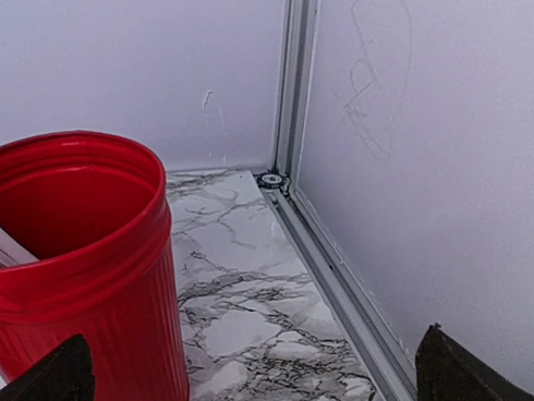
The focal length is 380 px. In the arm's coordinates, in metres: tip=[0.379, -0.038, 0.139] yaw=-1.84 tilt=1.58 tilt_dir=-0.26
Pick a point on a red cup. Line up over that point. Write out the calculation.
Red cup: at (80, 195)
Where the gripper would land: below the image
Offset right in the image ~ -0.095 m
Offset up in the image ~ 0.106 m
Image right, in the arm's axes = (cos(yaw), sin(yaw)) = (cos(-1.84), sin(-1.84)) = (-0.266, -0.964)
Image up, in the arm's axes = (-sin(yaw), cos(yaw)) = (0.964, -0.266)
Move = offset right * image right + offset up * image up = -0.095 * (-0.266, -0.964) + 0.106 * (0.964, -0.266) = (0.127, 0.063) m
Target = tip + move = (0.379, -0.038) + (0.127, 0.063) = (0.506, 0.025) m
Length of the move = sqrt(0.127**2 + 0.063**2) = 0.142 m
Already lined up (within 0.02 m)? 0.142 >= 0.02, so no
